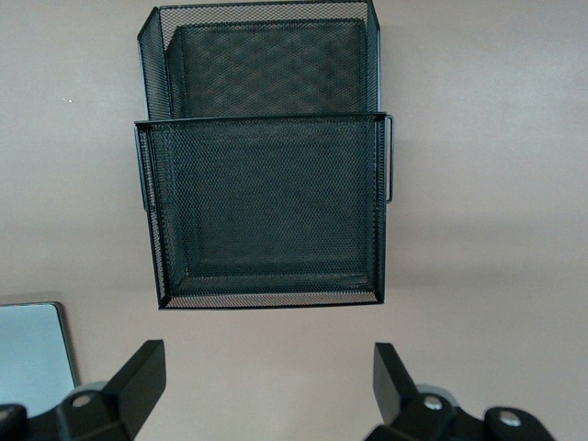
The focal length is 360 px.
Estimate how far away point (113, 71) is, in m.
0.479
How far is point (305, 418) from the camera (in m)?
0.590
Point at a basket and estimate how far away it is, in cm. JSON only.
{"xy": [266, 206], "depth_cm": 50.9}
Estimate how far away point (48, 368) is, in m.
0.574
